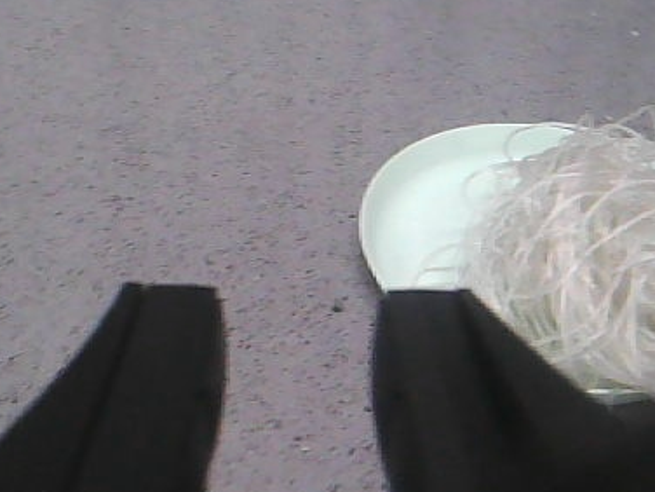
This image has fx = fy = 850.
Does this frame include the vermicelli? yep
